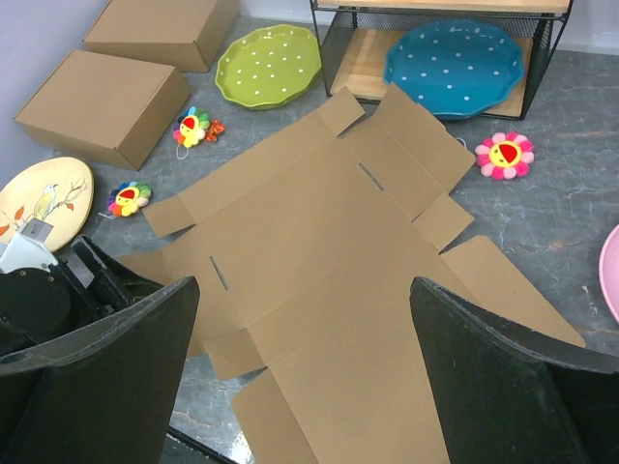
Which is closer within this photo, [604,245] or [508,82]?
[604,245]

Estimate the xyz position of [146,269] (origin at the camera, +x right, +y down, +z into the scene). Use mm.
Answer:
(-235, 53, 548)

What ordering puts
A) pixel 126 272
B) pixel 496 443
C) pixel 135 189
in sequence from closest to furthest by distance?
pixel 496 443, pixel 126 272, pixel 135 189

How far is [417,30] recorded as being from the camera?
1.976 ft

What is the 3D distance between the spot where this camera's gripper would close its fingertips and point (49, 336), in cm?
26.7

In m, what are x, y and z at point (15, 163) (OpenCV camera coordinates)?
(-0.556, -0.132, 0.712)

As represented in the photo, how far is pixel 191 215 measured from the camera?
0.580 metres

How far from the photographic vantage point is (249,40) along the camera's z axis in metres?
0.703

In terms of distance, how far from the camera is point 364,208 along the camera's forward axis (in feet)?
1.725

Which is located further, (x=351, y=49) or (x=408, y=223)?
(x=351, y=49)

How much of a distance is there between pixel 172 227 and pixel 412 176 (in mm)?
355

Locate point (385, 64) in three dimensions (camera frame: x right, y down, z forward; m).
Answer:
(0.120, -0.262, 0.583)

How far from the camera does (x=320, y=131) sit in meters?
0.599

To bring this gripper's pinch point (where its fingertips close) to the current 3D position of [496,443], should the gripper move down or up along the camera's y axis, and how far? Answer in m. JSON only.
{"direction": "down", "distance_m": 0.026}

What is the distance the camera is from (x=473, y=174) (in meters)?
0.518

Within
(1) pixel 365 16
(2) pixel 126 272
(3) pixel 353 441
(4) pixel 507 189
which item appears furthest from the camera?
(1) pixel 365 16

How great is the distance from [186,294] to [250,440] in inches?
13.17

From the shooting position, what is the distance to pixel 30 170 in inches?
25.99

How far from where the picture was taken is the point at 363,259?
49.4cm

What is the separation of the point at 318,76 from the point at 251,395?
51.1cm

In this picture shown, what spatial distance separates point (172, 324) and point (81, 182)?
2.047ft

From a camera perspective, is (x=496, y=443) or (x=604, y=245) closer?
(x=496, y=443)

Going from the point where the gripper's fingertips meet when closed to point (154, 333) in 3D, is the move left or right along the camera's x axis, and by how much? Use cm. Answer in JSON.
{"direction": "left", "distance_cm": 4.2}

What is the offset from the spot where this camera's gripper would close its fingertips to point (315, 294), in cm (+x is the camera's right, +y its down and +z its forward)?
(1.2, 5.8, 33.8)

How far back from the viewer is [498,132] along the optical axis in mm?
516

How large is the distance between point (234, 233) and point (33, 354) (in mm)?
476

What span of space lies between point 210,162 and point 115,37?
0.355 meters
